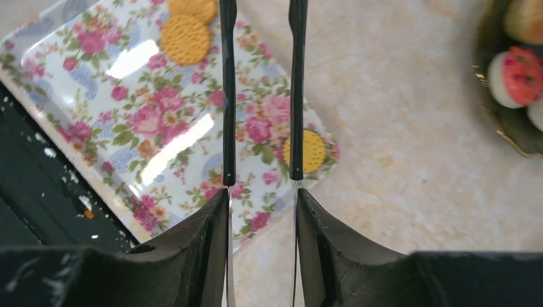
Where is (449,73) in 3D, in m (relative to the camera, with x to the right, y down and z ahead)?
(0.225, -0.104, 0.347)

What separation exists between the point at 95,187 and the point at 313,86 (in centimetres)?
25.5

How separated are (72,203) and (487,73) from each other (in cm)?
48.4

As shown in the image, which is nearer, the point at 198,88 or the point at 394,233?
the point at 198,88

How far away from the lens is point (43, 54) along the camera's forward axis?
269 mm

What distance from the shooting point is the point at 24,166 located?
0.880 feet

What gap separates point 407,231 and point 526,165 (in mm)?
194

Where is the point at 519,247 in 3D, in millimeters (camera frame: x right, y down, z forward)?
(335, 125, 370)

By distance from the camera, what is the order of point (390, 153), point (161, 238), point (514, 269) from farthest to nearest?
1. point (390, 153)
2. point (161, 238)
3. point (514, 269)

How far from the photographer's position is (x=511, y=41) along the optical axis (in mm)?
339

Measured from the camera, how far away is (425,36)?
340 millimetres

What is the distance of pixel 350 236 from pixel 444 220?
1.100 ft

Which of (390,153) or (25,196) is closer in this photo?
(25,196)

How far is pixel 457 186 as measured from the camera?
0.352m

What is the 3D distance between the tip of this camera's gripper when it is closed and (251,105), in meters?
0.172

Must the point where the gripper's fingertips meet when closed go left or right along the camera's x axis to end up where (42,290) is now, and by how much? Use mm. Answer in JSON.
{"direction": "left", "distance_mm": 22}

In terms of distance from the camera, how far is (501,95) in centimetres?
32.5

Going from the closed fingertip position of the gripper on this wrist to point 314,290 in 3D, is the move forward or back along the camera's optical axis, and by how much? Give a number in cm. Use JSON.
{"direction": "back", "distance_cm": 6.2}

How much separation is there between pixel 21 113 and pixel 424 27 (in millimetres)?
457

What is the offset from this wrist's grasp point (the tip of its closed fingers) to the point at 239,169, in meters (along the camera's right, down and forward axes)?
(-0.031, -0.005, 0.154)

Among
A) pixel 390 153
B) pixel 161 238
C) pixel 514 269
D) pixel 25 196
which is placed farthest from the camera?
pixel 390 153

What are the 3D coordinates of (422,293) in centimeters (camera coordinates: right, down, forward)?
(1.8, 1.7, 3.3)

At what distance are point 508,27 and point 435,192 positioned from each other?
0.219 metres

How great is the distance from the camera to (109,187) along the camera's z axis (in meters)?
0.267

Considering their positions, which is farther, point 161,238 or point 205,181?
point 205,181

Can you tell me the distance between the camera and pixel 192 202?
0.295m

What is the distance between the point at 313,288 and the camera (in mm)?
88
